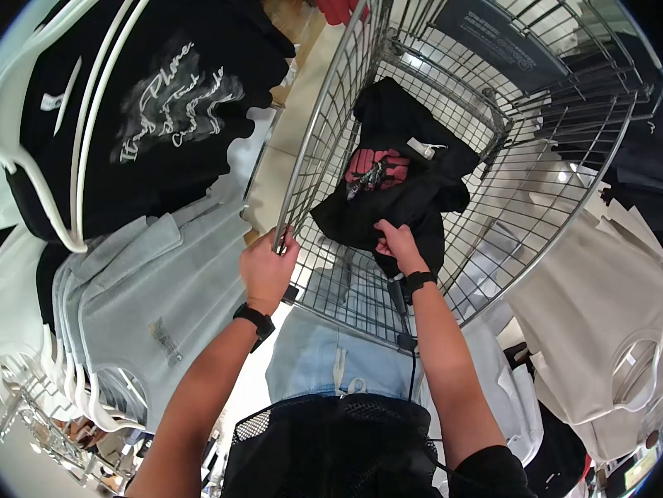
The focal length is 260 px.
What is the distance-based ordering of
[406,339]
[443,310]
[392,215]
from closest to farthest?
[443,310] < [406,339] < [392,215]

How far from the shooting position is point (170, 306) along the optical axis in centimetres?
53.1

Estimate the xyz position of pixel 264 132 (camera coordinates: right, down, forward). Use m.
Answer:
(-0.289, -0.513, 1.013)

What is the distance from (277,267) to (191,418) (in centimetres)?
25.4

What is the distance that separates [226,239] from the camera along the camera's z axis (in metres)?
0.813

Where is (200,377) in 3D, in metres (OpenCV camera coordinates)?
(-0.163, 0.159, 0.258)

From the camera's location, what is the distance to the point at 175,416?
0.198 meters

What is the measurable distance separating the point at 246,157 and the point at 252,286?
849 mm

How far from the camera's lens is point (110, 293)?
0.352 meters

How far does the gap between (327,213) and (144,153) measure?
0.440 metres

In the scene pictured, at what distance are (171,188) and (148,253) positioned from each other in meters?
0.183

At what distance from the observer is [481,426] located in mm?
210

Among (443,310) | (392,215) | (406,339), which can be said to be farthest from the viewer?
(392,215)

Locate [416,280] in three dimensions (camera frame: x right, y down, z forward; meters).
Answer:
(0.158, 0.058, 0.449)

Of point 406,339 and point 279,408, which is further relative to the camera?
point 406,339

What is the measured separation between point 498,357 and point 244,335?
0.845 m

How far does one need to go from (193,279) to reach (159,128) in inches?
16.79

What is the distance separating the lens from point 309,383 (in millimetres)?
450

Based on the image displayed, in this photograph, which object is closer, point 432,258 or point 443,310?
point 443,310

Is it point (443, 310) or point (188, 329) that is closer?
point (443, 310)

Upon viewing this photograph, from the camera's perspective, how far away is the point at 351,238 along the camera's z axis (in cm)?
60.1

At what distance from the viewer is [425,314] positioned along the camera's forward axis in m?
0.403

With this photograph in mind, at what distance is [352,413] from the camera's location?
13.35 inches
